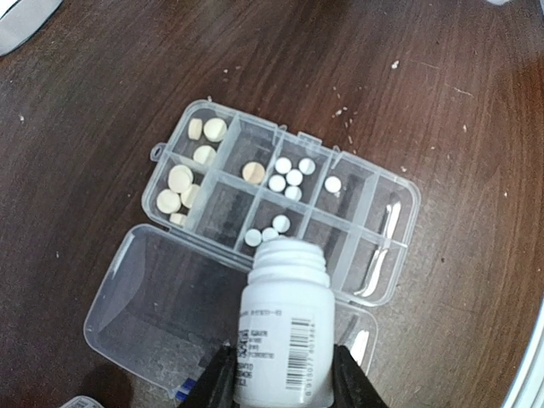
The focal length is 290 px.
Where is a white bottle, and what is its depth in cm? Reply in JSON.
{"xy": [286, 335], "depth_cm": 7.7}
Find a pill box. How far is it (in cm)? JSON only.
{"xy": [163, 312], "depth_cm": 13.4}
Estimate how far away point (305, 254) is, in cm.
9.5
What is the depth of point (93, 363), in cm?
12.6
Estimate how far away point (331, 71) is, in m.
0.163
